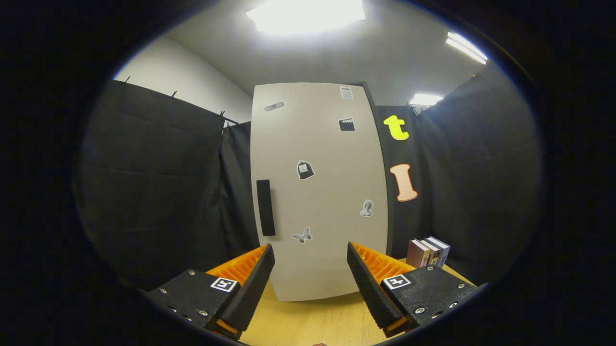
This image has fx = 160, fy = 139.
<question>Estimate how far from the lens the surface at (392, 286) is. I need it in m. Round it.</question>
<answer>I'd estimate 0.06 m.</answer>
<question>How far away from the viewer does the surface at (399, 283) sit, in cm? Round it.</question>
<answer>It's 6 cm away.</answer>
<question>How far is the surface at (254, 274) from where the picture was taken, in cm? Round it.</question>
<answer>9 cm.</answer>
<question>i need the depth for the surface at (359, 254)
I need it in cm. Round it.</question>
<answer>Estimated at 12 cm.</answer>
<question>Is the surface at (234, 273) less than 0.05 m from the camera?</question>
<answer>no</answer>
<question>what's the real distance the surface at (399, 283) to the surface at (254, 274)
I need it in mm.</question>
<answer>Straight line: 95 mm.</answer>
